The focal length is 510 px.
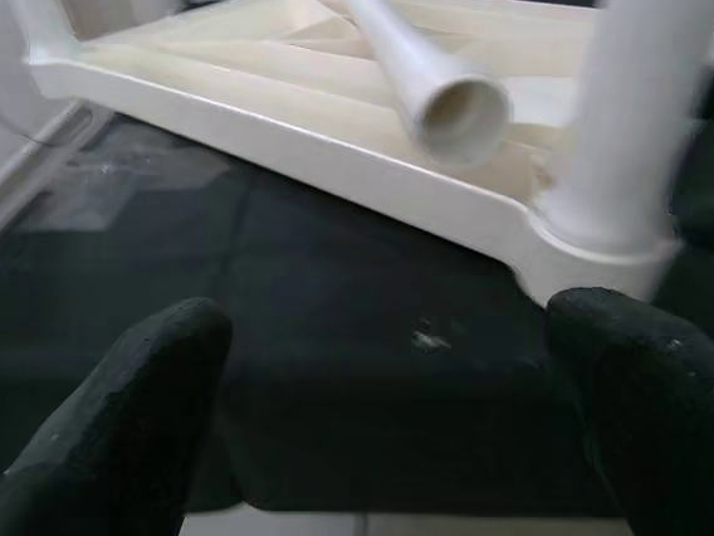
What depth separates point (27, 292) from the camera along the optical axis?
27.0 centimetres

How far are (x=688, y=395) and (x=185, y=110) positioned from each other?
1.185ft

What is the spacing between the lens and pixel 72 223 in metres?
0.315

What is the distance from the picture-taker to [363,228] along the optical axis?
0.932 feet

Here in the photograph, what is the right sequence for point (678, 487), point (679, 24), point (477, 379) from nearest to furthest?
point (678, 487) < point (679, 24) < point (477, 379)

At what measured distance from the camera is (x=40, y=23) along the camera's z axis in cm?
43.3

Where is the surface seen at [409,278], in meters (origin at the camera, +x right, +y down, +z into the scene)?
(0.026, 0.005, 0.254)

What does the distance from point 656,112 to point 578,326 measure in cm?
12.2

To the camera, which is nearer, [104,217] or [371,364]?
[371,364]

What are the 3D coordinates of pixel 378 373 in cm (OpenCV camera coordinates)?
(0.9, 4.6, 22.2)

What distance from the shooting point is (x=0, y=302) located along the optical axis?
265mm

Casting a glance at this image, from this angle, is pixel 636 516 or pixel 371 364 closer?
pixel 636 516

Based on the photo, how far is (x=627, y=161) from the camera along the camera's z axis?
0.184 meters

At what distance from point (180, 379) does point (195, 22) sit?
1.649ft

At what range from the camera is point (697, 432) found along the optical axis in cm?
6.4

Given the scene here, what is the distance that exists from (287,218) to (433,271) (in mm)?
94

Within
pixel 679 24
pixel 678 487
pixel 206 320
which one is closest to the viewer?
pixel 678 487

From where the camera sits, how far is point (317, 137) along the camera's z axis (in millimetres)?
287

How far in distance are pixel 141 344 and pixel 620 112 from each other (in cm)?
17.2

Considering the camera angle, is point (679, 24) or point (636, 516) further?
point (679, 24)

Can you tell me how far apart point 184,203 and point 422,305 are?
172 millimetres

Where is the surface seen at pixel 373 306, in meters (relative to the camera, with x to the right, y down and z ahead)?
(0.008, 0.018, 0.243)

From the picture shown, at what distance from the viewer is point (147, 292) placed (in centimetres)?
26.3
